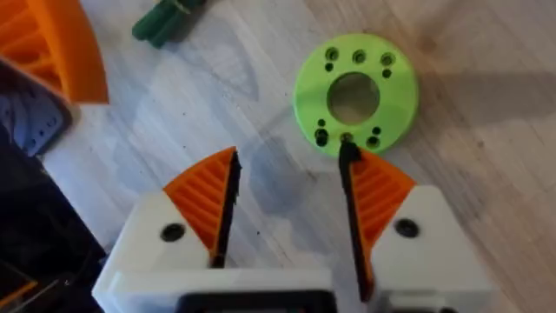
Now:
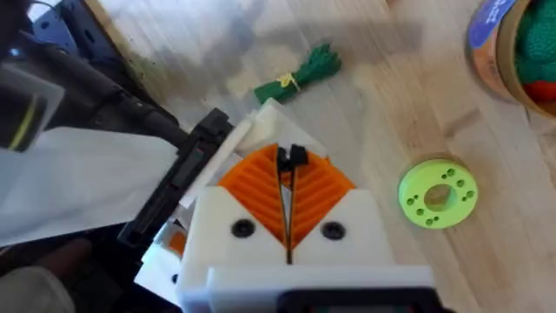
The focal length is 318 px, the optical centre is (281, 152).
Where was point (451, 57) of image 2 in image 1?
out of view
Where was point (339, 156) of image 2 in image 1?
[262, 100]
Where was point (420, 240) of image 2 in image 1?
hidden
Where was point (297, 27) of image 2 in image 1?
out of view
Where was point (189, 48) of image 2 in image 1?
out of view
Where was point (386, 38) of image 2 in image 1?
out of view
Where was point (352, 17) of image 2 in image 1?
out of view
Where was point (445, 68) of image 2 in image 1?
out of view
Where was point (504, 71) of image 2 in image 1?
out of view
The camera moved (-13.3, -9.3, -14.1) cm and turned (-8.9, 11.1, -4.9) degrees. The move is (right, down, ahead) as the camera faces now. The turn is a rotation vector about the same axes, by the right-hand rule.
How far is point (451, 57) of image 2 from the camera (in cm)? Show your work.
Match in image 1: out of view, so can't triangulate
Estimated depth ≈ 35.4 cm
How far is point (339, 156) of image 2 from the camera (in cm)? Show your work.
Match in image 1: (262, 100)
Lens distortion: small
Without the rotation = (262, 100) rotated by (8.9, -11.1, 4.9) degrees = (204, 41)
Disparity in x = 204 - 339 = -135 px
Pixels from centre = 204 - 281 = -77 px
Depth = (focal length · move right - pixels from centre · move ahead) / disparity = (318 · (-13.3) - (-77) · (-14.1)) / (-135) = (-4229.4 - 1085.7) / (-135) = -5315.1 / (-135) = 39.4 cm
